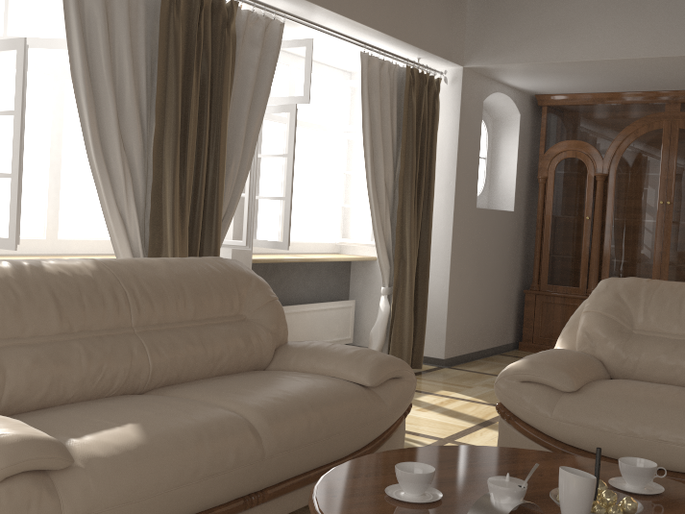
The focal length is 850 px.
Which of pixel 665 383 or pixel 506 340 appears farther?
pixel 506 340

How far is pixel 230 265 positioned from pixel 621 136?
4.69 m

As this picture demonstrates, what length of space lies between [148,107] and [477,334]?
3.87 metres

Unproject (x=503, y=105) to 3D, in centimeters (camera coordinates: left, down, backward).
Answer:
(-140, -132, -740)

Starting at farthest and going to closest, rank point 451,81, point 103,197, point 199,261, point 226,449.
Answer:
1. point 451,81
2. point 103,197
3. point 199,261
4. point 226,449

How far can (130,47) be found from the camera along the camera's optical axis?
3903 mm

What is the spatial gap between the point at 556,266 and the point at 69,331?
5528mm

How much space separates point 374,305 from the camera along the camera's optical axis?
6914 mm

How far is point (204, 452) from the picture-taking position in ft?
8.15

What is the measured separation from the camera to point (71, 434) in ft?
7.55

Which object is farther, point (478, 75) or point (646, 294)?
point (478, 75)

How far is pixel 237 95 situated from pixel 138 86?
739mm

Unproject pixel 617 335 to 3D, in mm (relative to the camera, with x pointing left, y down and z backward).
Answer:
(-1251, 359, -3890)

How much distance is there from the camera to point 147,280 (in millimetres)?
3184

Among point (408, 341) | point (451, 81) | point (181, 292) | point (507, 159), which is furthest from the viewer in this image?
point (507, 159)

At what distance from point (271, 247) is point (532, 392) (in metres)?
2.34

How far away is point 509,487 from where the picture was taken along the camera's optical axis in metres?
2.08

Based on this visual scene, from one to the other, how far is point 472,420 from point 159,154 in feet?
7.49

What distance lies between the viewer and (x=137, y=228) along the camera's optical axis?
4024mm

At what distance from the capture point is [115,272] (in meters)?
3.10

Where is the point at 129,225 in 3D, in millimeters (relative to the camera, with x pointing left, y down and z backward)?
(1007, -150, -4018)

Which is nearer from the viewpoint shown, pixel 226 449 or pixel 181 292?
pixel 226 449

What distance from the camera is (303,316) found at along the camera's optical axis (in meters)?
6.32
